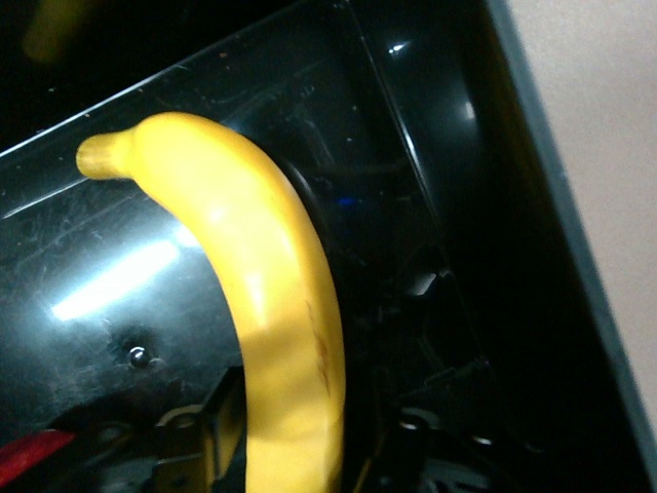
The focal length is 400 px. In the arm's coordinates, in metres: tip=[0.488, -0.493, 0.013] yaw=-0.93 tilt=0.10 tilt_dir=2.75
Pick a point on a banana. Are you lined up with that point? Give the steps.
Banana: at (277, 298)
Where the gripper would land: (306, 401)
Gap right in the image ≈ -0.002 m
Gap up in the image ≈ 0.053 m
Image right, in the arm's axes = (cos(yaw), sin(yaw)) = (cos(-0.93), sin(-0.93)) = (0.598, -0.802)
Image up, in the arm's axes = (-sin(yaw), cos(yaw)) = (0.802, 0.598)
Move = gap right · image right + gap up · image up = -0.002 · (0.598, -0.802) + 0.053 · (0.802, 0.598) = (0.041, 0.033) m
New position = tip + move = (0.488, -0.493) + (0.041, 0.033) = (0.529, -0.460) m
Distance to move = √(0.041² + 0.033²) = 0.053 m
Lined up (within 0.02 m)? 0.053 ≥ 0.02, so no
